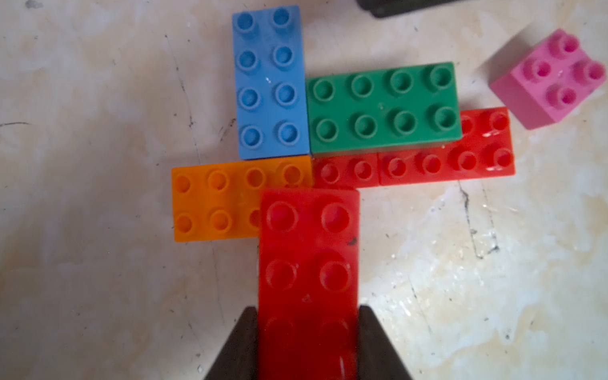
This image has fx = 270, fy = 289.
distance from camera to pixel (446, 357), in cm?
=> 15.0 centimetres from the camera.
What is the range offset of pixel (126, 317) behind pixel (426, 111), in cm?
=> Just about 5.2 centimetres.
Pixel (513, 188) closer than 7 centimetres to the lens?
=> no
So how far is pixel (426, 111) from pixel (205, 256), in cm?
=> About 13.7 centimetres, straight-line.
